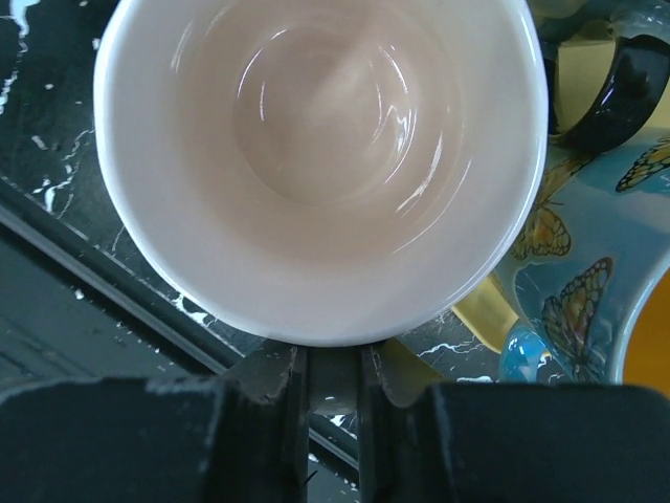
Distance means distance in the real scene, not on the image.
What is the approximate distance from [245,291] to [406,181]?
0.058 meters

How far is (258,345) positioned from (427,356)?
0.306 ft

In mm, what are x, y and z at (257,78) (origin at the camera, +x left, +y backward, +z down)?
(26, -130, -57)

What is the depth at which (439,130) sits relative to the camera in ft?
0.373

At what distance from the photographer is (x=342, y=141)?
0.140 metres

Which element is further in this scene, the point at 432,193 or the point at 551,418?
the point at 432,193

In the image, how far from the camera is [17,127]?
0.186 meters

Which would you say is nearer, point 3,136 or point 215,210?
point 215,210

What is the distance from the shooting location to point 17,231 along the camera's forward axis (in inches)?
8.01

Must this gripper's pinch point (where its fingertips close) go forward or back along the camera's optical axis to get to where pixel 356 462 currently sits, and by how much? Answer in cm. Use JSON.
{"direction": "forward", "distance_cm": 10.4}

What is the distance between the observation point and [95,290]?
0.214 meters

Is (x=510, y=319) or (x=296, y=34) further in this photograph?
(x=510, y=319)

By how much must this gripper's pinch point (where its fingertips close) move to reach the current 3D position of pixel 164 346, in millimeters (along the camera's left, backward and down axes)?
(95, -76, 31)

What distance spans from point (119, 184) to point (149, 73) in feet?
0.080

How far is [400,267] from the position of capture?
10.4 cm

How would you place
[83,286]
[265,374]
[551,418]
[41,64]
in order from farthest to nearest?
[83,286]
[41,64]
[265,374]
[551,418]

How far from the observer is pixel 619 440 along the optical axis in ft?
0.103

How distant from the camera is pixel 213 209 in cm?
10.8

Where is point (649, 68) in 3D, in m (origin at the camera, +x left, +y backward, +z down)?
(-0.079, -0.103, -0.047)

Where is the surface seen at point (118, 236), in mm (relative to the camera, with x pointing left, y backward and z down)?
(110, -204, -10)

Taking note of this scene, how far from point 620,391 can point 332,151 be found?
0.119 metres

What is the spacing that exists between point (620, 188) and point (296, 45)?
104 millimetres

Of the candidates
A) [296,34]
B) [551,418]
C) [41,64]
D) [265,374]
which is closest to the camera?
[551,418]

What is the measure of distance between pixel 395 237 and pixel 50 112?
17.3 cm

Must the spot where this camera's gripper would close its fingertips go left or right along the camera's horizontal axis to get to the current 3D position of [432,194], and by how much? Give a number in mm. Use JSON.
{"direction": "right", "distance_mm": 27}

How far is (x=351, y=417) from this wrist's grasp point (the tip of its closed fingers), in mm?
120

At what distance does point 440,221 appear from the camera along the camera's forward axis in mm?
105
